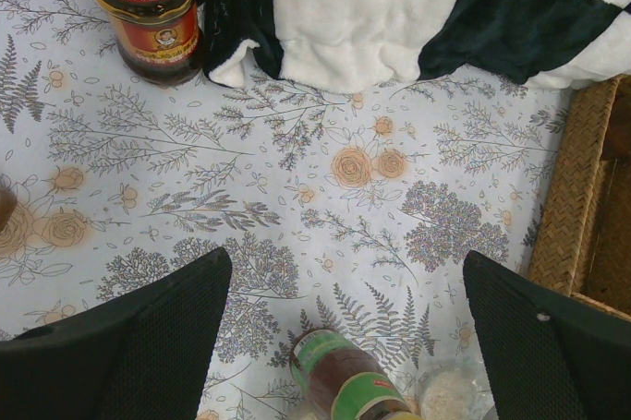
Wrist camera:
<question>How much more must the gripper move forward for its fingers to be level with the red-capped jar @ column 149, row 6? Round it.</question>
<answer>About 6 inches.</answer>
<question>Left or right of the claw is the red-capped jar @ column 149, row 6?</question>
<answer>Left.</answer>
